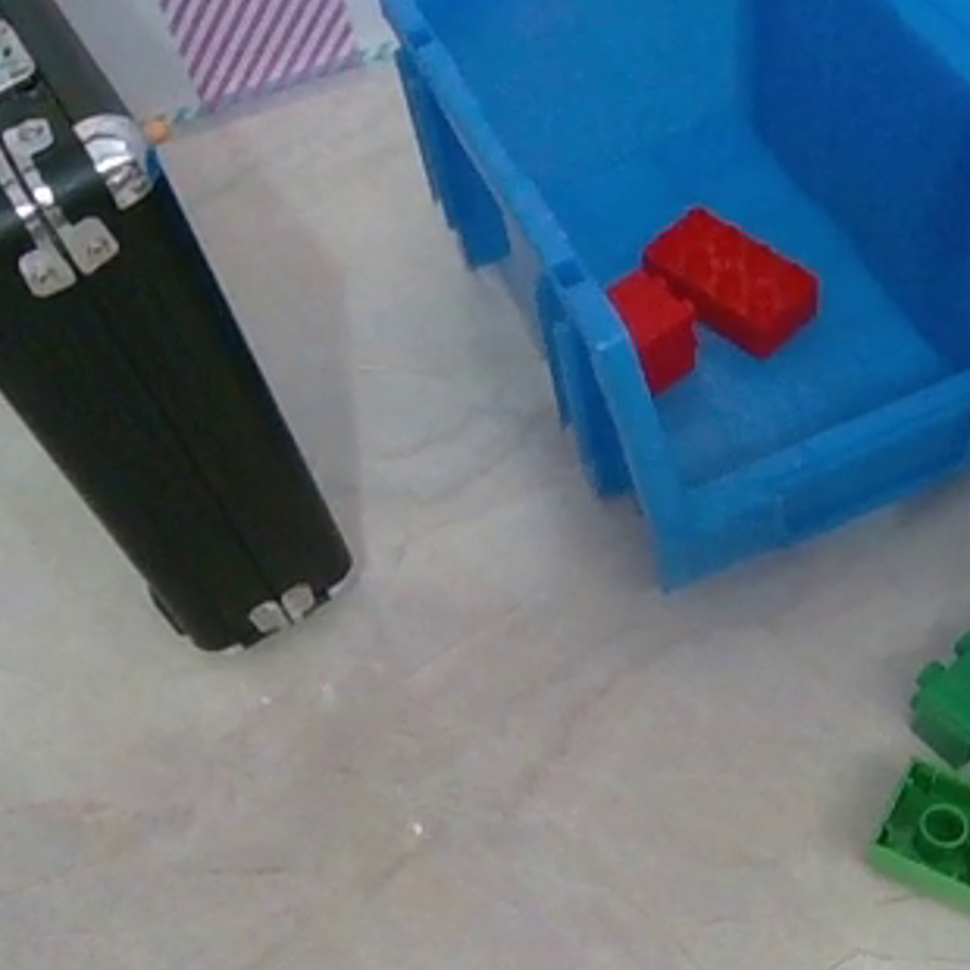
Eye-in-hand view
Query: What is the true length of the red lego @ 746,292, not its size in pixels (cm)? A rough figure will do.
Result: 7 cm.
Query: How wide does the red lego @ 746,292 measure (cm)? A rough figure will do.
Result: 4 cm.
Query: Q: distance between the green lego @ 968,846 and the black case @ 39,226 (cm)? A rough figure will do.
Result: 30 cm.
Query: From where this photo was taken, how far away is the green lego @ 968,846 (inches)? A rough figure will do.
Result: 14 in.
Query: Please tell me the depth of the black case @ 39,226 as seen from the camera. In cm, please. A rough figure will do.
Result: 28 cm.
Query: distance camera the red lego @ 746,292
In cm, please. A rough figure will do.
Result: 47 cm.
